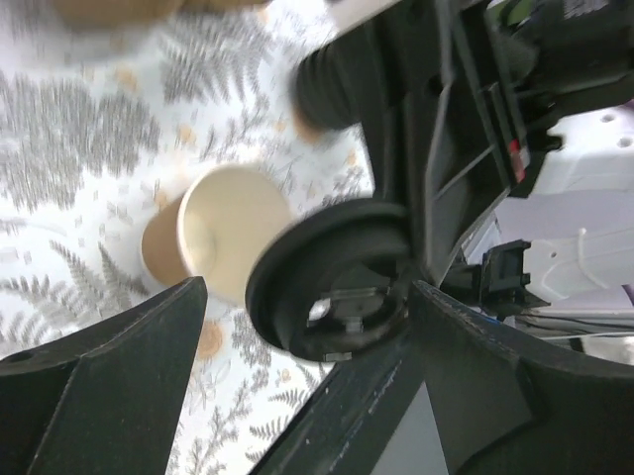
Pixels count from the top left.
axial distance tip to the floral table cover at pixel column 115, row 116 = 6.6 inches
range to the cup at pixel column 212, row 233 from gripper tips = 7.7 inches
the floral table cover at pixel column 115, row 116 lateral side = left
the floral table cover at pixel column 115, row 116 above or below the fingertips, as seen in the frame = above
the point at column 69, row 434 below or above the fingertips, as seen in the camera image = below
